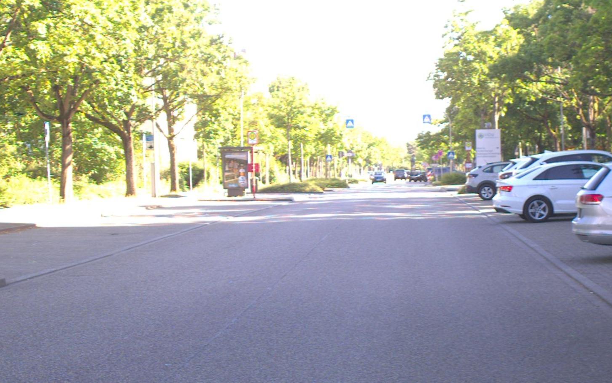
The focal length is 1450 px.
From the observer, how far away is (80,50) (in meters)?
42.2

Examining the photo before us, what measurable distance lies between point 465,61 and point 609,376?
65.5m

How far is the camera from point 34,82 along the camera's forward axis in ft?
147

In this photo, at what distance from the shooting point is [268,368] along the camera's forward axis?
10981 mm

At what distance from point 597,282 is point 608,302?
2.18 meters

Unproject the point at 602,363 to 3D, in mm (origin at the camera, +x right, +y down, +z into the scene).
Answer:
(2260, 1301, 11042)

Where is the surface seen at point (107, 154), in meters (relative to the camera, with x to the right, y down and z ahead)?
(-10.56, -1.95, 76.76)

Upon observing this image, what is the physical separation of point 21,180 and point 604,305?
4378cm

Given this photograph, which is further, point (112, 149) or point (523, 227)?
point (112, 149)

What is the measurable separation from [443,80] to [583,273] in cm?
5964

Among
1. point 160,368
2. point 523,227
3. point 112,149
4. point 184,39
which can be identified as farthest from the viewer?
point 112,149

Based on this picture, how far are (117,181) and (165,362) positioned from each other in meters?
64.4

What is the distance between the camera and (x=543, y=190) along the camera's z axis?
34.1 meters

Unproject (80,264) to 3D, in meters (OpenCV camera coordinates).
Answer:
(-3.60, 1.16, 23.07)

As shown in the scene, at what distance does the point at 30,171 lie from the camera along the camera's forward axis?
5907 cm

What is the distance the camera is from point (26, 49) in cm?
4527

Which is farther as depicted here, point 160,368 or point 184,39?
point 184,39

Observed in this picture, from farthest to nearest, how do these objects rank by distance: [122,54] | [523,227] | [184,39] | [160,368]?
[184,39] → [122,54] → [523,227] → [160,368]

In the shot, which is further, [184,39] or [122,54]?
[184,39]

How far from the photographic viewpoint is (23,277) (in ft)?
66.7

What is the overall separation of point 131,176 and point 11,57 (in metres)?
37.9

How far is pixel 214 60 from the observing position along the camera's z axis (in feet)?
173

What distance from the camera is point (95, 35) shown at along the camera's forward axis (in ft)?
143
